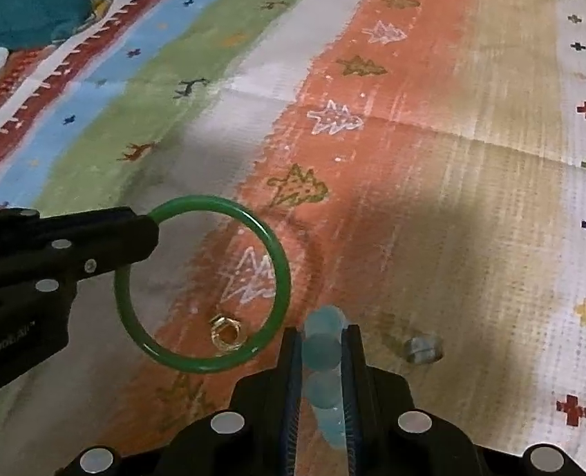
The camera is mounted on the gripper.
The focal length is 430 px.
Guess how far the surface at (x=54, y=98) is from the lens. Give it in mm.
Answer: It's about 422 millimetres away.
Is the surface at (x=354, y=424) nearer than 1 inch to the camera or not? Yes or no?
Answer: No
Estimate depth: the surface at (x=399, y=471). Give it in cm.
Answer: I'd say 6.7 centimetres.
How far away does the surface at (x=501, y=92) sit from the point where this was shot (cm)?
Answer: That's 29.4 centimetres.
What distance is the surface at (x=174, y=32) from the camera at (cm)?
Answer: It's 43.9 centimetres away.
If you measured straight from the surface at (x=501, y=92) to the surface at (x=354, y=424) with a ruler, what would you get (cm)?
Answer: Somewhere around 30.5 centimetres.
